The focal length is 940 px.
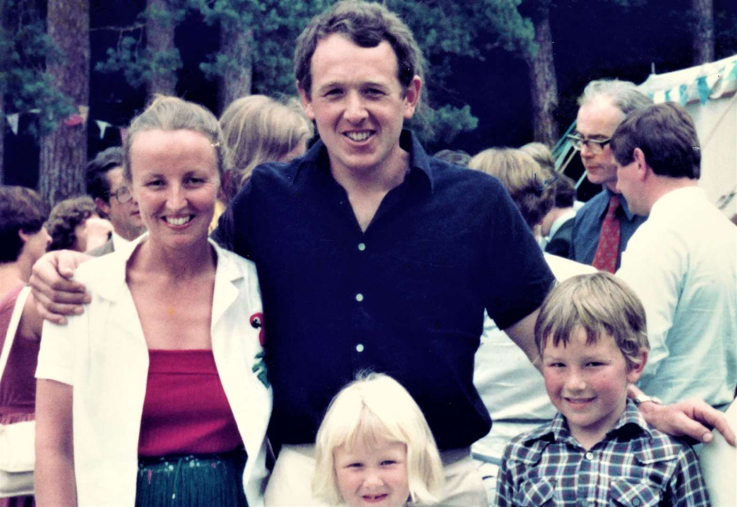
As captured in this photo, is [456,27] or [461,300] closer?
[461,300]

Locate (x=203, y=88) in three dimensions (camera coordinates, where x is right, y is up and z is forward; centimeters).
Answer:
(-261, 260, 1487)

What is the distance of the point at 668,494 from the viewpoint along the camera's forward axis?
2.33 meters

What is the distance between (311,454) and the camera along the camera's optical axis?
254 centimetres

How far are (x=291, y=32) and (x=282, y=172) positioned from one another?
414 inches

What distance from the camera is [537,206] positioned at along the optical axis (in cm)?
388

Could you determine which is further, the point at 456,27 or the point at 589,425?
the point at 456,27

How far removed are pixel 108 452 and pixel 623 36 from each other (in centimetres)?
1407

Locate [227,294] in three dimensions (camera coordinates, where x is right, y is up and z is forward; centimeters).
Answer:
(-38, -11, 252)

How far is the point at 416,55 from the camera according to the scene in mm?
2727

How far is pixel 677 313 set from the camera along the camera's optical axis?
10.6 feet

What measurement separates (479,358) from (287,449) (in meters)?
0.95

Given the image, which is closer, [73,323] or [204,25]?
[73,323]

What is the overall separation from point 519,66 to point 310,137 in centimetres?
1276

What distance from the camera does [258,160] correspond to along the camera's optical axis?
11.8 feet

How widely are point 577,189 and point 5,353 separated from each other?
11.3 metres

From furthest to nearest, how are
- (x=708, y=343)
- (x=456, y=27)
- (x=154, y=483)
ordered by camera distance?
(x=456, y=27)
(x=708, y=343)
(x=154, y=483)

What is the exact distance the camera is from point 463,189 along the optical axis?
8.48ft

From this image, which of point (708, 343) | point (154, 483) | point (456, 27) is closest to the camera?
point (154, 483)

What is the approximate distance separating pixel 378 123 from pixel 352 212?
0.25 meters

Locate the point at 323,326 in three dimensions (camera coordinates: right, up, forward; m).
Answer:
(-0.12, -0.19, 2.50)

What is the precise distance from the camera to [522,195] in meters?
3.85

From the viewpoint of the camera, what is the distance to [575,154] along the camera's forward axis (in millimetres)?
12750
